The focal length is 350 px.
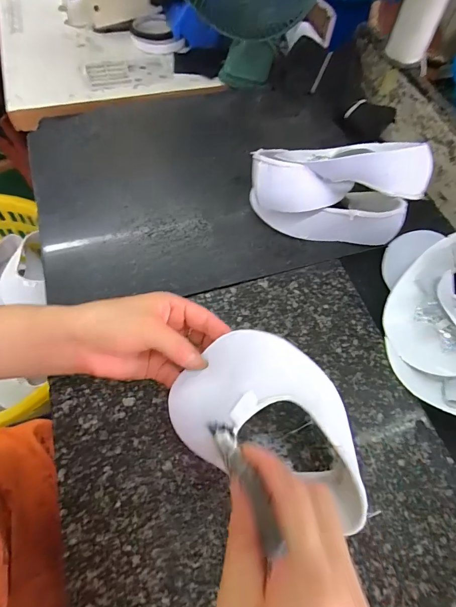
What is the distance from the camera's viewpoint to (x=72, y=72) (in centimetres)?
60.9

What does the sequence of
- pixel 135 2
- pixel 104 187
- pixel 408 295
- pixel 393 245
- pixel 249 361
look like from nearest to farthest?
pixel 249 361, pixel 408 295, pixel 393 245, pixel 104 187, pixel 135 2

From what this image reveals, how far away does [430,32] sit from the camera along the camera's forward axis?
44.8 cm

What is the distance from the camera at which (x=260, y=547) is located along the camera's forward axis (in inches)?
6.75

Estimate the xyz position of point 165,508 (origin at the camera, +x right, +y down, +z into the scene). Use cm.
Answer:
(-5.3, 17.4, 29.9)

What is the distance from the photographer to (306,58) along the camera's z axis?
22.67 inches

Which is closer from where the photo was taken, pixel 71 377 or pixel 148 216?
pixel 71 377

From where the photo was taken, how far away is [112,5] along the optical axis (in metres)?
0.632

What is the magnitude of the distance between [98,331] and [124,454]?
0.417 ft

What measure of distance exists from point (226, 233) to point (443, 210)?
313 millimetres

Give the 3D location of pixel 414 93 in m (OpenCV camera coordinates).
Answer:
(0.253, -0.286, 0.479)

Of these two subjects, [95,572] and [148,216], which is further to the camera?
[148,216]

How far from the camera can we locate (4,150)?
2.183 feet

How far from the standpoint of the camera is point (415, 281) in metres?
0.385

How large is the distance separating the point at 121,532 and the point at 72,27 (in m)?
0.852

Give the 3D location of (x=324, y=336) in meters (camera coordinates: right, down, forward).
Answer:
(0.105, 0.036, 0.383)

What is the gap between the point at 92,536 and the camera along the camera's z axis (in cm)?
28.6

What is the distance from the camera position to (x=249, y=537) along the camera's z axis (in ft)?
0.577

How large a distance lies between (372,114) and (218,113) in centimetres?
25.1

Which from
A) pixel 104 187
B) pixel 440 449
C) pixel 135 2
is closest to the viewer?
pixel 440 449

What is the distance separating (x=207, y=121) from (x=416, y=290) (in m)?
0.451

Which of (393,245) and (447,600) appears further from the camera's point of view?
(393,245)

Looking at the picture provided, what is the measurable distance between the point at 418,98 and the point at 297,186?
247 millimetres
